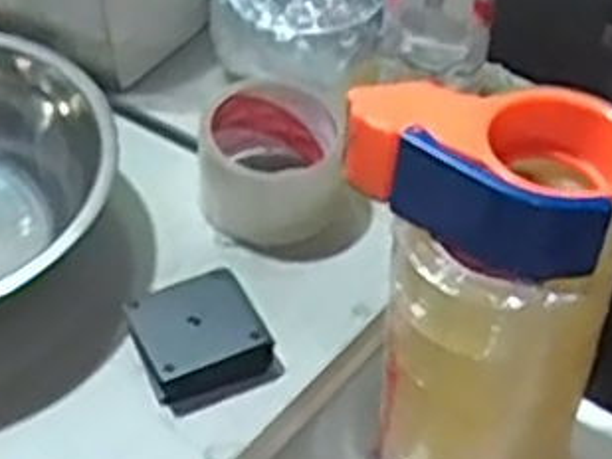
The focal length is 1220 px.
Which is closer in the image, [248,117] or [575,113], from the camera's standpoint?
[575,113]

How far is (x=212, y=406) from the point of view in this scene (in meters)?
0.654

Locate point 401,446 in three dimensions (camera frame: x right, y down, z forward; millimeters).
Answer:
(55, 125, 695)

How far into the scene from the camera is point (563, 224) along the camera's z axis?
561 mm

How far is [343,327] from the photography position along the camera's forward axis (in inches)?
27.57

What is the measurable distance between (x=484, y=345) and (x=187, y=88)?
0.338m

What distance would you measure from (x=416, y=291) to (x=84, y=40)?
1.129ft

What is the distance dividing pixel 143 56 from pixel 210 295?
0.228m

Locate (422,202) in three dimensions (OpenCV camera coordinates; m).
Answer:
(0.057, -0.013, 0.589)

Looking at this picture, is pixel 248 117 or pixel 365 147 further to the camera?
pixel 248 117

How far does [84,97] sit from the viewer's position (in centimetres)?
73.6

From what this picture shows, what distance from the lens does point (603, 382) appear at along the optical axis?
1.173 meters

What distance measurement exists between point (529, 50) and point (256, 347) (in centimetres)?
54.9

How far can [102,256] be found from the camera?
0.762 metres

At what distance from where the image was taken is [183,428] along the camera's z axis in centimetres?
64.6

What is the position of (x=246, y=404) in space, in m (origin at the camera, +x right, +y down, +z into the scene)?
(-0.032, 0.096, 0.664)

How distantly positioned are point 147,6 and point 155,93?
2.30 inches

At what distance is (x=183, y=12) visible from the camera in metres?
0.845

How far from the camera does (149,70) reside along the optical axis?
0.851 meters

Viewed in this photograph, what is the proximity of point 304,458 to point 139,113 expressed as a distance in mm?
256
